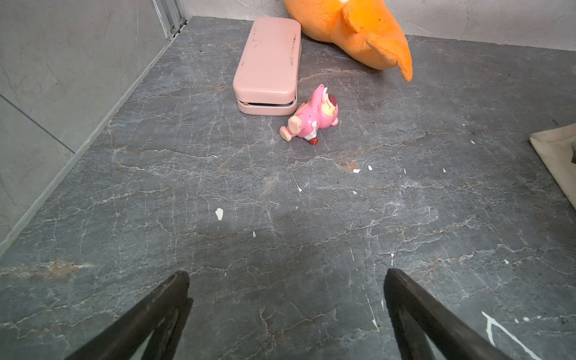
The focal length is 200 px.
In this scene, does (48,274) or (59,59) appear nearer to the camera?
(48,274)

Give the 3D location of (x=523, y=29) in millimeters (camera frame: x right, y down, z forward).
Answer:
(403, -230, 341)

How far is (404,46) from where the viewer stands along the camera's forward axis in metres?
0.216

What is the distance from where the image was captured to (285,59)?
23.5cm

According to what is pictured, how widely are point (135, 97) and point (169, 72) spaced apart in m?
0.056

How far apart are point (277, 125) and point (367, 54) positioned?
137 millimetres

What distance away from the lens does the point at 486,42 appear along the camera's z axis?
35.6cm

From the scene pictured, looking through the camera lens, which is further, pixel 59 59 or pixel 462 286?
pixel 59 59

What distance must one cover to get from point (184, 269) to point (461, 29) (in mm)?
524

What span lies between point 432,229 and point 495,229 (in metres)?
0.052

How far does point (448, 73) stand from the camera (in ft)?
0.918

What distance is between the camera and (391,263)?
0.150 m

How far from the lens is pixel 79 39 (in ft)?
0.777

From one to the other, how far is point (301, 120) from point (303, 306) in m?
0.141

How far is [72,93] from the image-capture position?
0.225 meters

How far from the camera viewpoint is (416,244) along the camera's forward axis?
15.7 centimetres

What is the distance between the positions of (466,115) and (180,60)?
1.242 ft

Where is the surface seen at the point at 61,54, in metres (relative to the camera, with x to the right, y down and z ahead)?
(-0.247, -0.123, 0.220)

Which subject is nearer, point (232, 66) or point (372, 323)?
point (372, 323)

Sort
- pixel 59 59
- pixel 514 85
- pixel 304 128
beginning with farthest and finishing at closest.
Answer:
1. pixel 514 85
2. pixel 59 59
3. pixel 304 128

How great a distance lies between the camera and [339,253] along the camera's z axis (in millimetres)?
153

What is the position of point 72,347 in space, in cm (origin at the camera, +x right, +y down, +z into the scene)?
(-13.1, 9.9, 12.2)

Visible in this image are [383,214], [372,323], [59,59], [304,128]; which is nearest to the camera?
[372,323]
